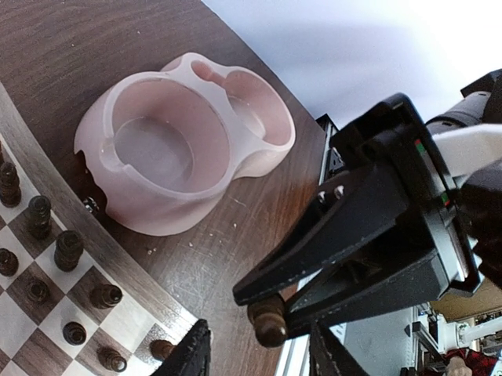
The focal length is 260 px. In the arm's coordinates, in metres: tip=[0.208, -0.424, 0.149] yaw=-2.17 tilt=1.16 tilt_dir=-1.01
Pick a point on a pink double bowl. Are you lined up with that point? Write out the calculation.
Pink double bowl: pixel (166, 139)
Spot straight below the gripper: (260, 332)
Gap right in the picture ≈ -0.018 m
Gap up in the picture ≈ 0.190 m
Picture right, in the arm's axes = (cos(yaw), sin(yaw)) = (cos(-2.17), sin(-2.17)) = (-0.564, -0.826)
Picture up, in the arm's axes = (-sin(yaw), cos(yaw)) = (0.826, -0.564)
Move = gap right × picture right + gap up × picture up = -0.018 × (-0.564, -0.826) + 0.190 × (0.826, -0.564) = (0.167, -0.092) m
Goal = tip + move = (0.208, -0.424) + (0.167, -0.092) = (0.375, -0.516) m
Length of the move = √(0.167² + (-0.092)²) = 0.191 m
Lined up (within 0.02 m)? 0.191 ≥ 0.02, so no
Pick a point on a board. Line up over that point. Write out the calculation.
Board: pixel (147, 316)
Spot straight below the gripper: (260, 332)
Gap right in the picture ≈ -0.007 m
Gap up in the picture ≈ 0.011 m
Picture right, in the arm's axes = (cos(yaw), sin(yaw)) = (cos(-2.17), sin(-2.17)) = (-0.564, -0.826)
Picture up, in the arm's axes = (-sin(yaw), cos(yaw)) = (0.826, -0.564)
Move = gap right × picture right + gap up × picture up = -0.007 × (-0.564, -0.826) + 0.011 × (0.826, -0.564) = (0.013, 0.000) m
Goal = tip + move = (0.208, -0.424) + (0.013, 0.000) = (0.221, -0.424) m
Length of the move = √(0.013² + 0.000²) = 0.013 m
Lined up before the move (within 0.02 m)? 0.013 < 0.02, so yes
